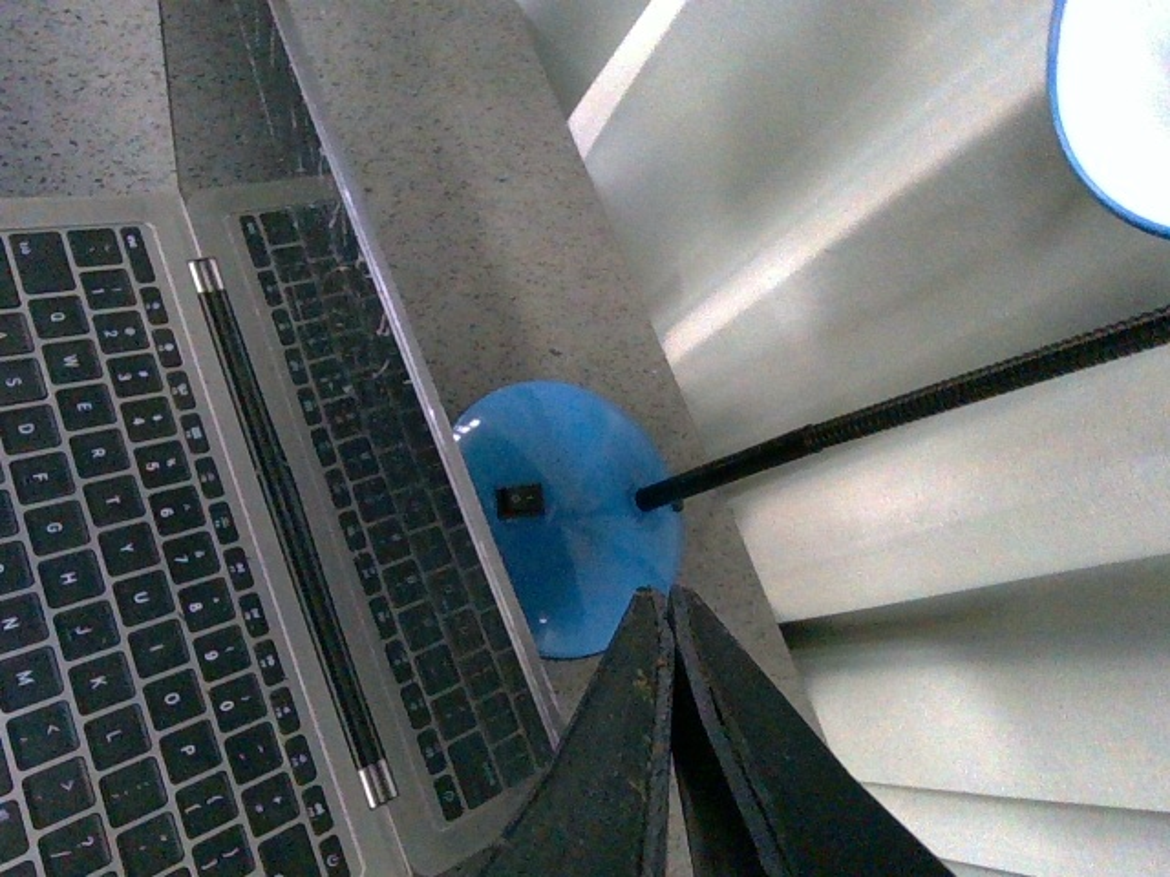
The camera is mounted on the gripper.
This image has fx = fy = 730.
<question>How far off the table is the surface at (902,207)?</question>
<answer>172 millimeters.</answer>
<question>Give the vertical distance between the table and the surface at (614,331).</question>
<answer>0 millimeters.</answer>
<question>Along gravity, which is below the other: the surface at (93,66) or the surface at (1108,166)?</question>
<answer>The surface at (93,66).</answer>
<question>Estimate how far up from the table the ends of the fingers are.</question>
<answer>231 millimeters.</answer>
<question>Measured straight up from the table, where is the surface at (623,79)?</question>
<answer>64 millimeters.</answer>
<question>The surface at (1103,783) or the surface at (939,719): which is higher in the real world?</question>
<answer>The surface at (1103,783).</answer>
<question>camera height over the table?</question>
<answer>315 millimeters.</answer>
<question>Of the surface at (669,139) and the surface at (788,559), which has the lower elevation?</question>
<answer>The surface at (788,559).</answer>
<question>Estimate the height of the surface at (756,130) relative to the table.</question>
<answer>98 millimeters.</answer>
